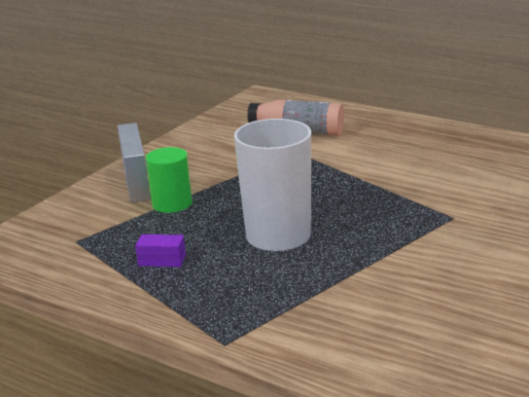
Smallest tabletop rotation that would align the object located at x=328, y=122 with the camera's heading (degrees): 71°
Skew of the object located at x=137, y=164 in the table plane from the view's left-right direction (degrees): 77°
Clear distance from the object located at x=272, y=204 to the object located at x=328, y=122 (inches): 9.1 in
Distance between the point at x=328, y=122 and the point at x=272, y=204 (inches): 12.1 in
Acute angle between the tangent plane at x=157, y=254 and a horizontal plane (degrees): 90°
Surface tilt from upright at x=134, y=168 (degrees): 0°
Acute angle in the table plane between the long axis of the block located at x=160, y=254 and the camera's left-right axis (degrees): 9°
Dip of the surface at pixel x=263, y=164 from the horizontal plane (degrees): 88°
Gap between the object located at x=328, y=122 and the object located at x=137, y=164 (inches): 6.6 in
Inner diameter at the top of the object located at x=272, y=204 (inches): 2.9 in
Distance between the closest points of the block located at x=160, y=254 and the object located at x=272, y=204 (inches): 2.7 in
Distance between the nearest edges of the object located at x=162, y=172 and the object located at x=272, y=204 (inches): 3.6 in
